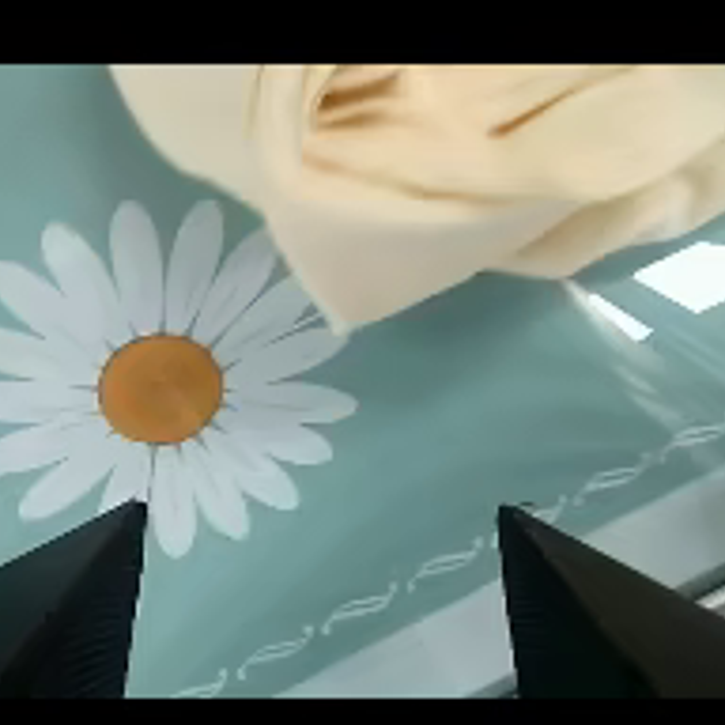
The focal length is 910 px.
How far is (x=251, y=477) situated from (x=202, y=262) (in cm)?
7.4

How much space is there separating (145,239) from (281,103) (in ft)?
0.173

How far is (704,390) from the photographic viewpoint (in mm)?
327

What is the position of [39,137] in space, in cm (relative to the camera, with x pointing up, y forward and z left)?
(5.9, 23.6, 8.4)

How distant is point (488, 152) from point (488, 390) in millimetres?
78

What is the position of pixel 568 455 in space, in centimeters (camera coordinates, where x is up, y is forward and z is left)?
(-3.3, 32.2, -7.3)

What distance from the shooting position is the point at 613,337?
0.308 m

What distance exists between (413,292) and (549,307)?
48mm

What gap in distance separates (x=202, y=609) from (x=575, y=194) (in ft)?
0.601

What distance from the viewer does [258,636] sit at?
0.316 meters

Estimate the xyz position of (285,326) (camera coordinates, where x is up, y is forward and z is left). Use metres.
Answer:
(0.011, 0.274, 0.023)

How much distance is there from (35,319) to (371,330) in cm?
9.9

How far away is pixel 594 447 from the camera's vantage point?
323 mm

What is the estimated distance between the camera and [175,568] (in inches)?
11.67

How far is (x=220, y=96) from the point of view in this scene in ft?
0.801

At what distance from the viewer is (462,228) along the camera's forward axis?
0.278 meters

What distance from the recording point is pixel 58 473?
0.272m

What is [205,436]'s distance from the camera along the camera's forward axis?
28.0 cm
